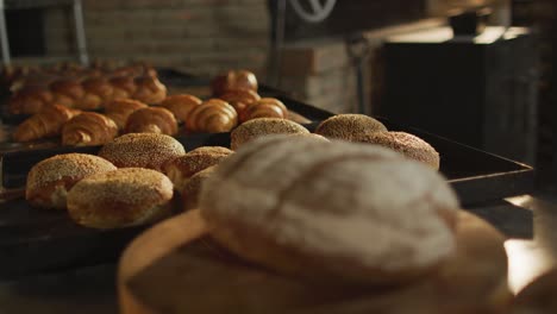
[request] Estimate the distance from the camera to the croissant at (44, 124).
(A) 355.2 cm
(B) 703.9 cm
(C) 179.2 cm
(D) 90.4 cm
[reply] (C)
[request] How far is the flour-dusted bread loaf at (331, 209) located from the croissant at (44, 124)?
(A) 101.2 cm
(B) 197.1 cm
[reply] (A)
[request] Please report the distance between the lens and the flour-dusted bread loaf at (331, 209).
(A) 46.6 cm
(B) 88.3 cm
[reply] (B)
[request] Which sits closer to the camera, pixel (313, 230) or pixel (75, 263), in this frame?
(A) pixel (313, 230)
(B) pixel (75, 263)
[reply] (A)
